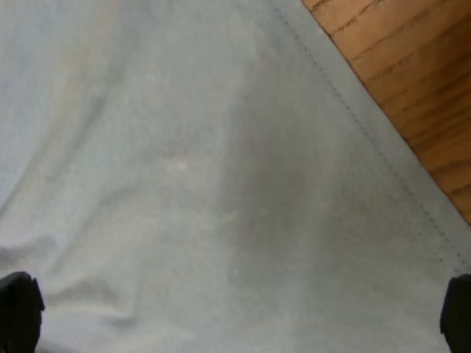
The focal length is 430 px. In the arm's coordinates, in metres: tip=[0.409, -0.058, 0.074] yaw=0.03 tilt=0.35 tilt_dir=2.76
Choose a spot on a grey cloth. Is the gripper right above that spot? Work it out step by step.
Grey cloth: at (131, 141)
Going straight down, the gripper lands at: (309, 170)
Error right in the picture ≈ -0.080 m
Error up in the picture ≈ 0.003 m
Picture right, in the arm's axes = (cos(yaw), sin(yaw)) = (cos(0.03), sin(0.03)) = (1.000, 0.030)
Picture up, in the arm's axes = (-sin(yaw), cos(yaw)) = (-0.030, 1.000)
Move = error right · picture right + error up · picture up = -0.080 · (1.000, 0.030) + 0.003 · (-0.030, 1.000) = (-0.080, 0.001) m
Target = tip + move = (0.409, -0.058) + (-0.080, 0.001) = (0.329, -0.057) m
Distance to move = √((-0.080)² + 0.001²) = 0.080 m
Lined up (within 0.02 m)? 0.080 ≥ 0.02, so no
